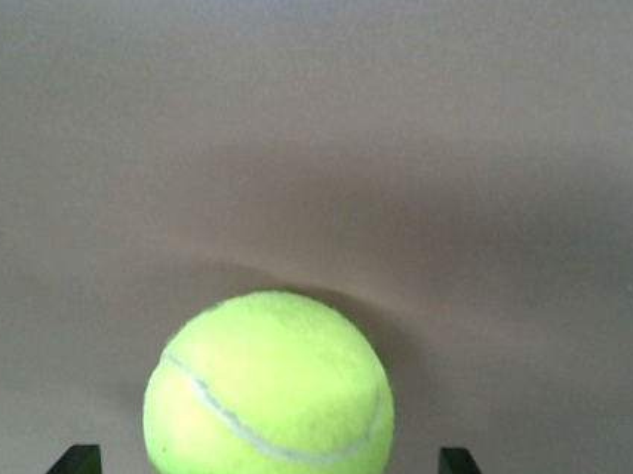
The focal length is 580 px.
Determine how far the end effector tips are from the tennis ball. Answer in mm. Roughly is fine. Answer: 36 millimeters
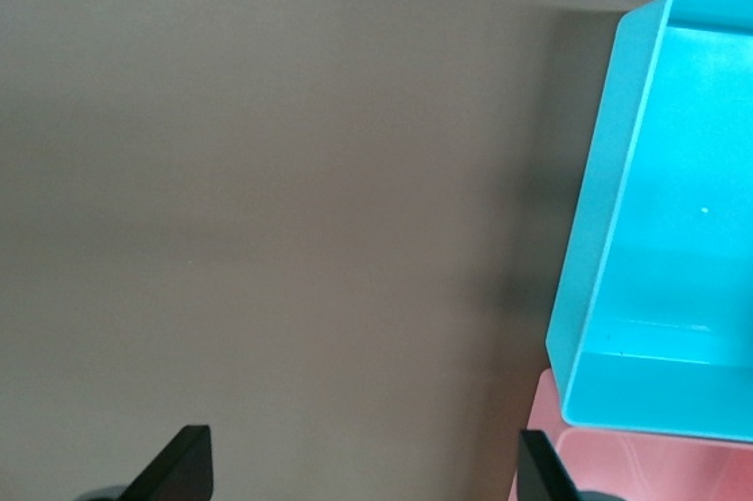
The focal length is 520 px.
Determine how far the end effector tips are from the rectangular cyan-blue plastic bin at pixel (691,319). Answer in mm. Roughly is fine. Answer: 431 millimeters
